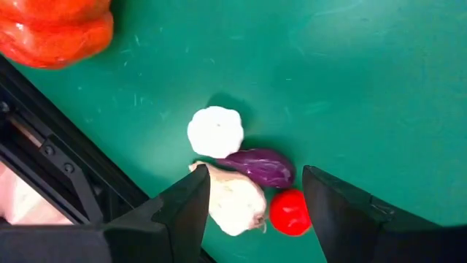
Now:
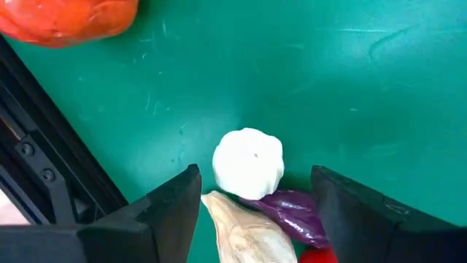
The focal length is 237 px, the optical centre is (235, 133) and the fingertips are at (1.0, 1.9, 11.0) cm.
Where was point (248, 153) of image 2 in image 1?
[213, 125]
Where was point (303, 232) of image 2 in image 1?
[266, 178]
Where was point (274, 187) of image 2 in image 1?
[238, 147]
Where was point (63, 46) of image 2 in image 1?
[64, 66]
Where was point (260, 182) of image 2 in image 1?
[226, 144]
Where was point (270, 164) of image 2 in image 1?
[232, 130]
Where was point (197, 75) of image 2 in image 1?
[168, 71]
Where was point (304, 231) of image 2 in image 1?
[266, 177]
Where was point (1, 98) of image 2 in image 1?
[20, 113]
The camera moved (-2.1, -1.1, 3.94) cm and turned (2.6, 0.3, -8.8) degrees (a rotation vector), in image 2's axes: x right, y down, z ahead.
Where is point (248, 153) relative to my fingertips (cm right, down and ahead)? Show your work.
In image 1: (213, 125)
Lens distortion: small
With the camera's turn undone = (213, 125) rotated by (-2.6, -0.3, 8.8) degrees = (212, 132)
Disparity in x = 212 - 248 = -36 px
Pixels from centre = 212 - 235 = -23 px
Depth = (focal length * move right - pixels from centre * move ahead) / disparity = (237 * (-2.1) - (-23) * 3.94) / (-36) = (-497.7 - (-90.62)) / (-36) = -407.08 / (-36) = 11.3 cm
Right of the camera = (x - centre x) * depth / focal length = (248 - 235) * 11.3 / 237 = 0.6 cm
Down from the camera = (y - centre y) * depth / focal length = (153 - 133) * 11.3 / 237 = 1.0 cm
From the fingertips = (right, down, depth) - fingertips = (0.6, 1.0, 11.3) - (1.0, 1.9, 11.0) = (-0.4, -0.9, 0.3) cm
Between the fingers? maybe
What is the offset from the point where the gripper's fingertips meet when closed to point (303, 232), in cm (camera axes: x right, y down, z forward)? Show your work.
In image 1: (266, 178)
Lens distortion: small
With the camera's turn undone = (266, 178) rotated by (-2.6, -0.3, 8.8) degrees = (257, 193)
Disparity in x = 257 - 303 = -46 px
Pixels from centre = 257 - 235 = 22 px
Depth = (focal length * move right - pixels from centre * move ahead) / disparity = (237 * (-2.1) - 22 * 3.94) / (-46) = (-497.7 - 86.68) / (-46) = -584.38 / (-46) = 12.7 cm
Right of the camera = (x - centre x) * depth / focal length = (303 - 235) * 12.7 / 237 = 3.6 cm
Down from the camera = (y - centre y) * depth / focal length = (232 - 133) * 12.7 / 237 = 5.3 cm
From the fingertips = (right, down, depth) - fingertips = (3.6, 5.3, 12.7) - (1.0, 1.9, 11.0) = (2.6, 3.4, 1.7) cm
Between the fingers? no
